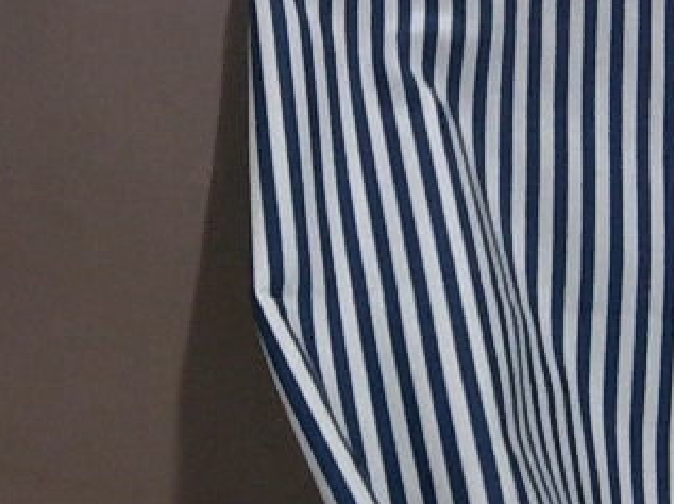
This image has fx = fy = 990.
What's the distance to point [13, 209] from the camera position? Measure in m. 0.243 m
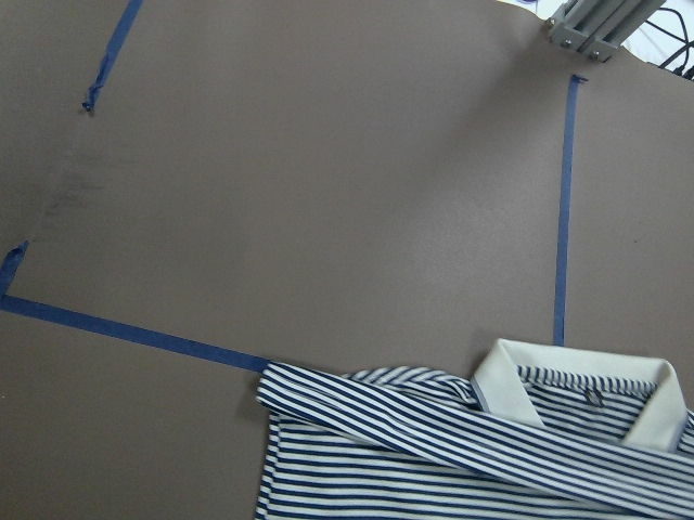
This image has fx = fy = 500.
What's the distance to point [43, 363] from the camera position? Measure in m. 0.316 m
